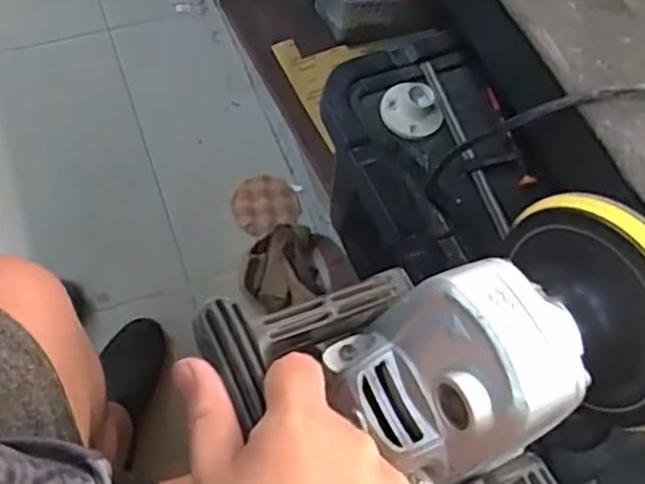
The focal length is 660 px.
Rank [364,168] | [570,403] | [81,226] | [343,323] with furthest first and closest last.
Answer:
[81,226]
[364,168]
[343,323]
[570,403]

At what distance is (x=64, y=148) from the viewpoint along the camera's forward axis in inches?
52.23

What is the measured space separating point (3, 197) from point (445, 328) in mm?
1221

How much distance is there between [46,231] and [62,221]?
3.8cm

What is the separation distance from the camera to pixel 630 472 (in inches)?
26.70

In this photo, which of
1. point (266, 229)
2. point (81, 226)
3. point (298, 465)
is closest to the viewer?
point (298, 465)

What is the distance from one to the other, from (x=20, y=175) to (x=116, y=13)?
1.449 ft

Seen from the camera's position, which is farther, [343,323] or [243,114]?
[243,114]

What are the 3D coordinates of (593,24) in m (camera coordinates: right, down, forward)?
(0.178, -0.144, 0.448)

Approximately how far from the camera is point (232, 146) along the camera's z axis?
126.4 cm

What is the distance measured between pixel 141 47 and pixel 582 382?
1.230m

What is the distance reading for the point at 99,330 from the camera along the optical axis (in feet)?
3.541

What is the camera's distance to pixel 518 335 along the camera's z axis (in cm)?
29.8

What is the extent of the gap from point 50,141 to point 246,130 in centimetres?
41.2

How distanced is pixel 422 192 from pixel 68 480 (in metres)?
0.571

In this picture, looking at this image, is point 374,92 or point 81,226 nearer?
point 374,92

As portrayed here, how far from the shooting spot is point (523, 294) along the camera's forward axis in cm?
31.3

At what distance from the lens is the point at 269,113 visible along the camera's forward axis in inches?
50.99

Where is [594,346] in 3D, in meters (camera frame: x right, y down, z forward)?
(0.133, 0.051, 0.345)

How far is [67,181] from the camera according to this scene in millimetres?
1336

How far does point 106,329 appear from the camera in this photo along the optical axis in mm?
1083

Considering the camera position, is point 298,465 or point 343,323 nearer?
point 298,465

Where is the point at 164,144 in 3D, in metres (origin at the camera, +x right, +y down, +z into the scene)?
(-0.305, -0.189, 1.252)
